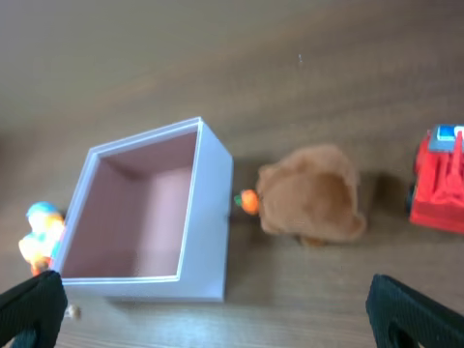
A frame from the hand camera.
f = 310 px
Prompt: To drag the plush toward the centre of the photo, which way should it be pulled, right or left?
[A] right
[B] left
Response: [B] left

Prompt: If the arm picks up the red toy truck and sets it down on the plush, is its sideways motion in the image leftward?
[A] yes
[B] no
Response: [A] yes

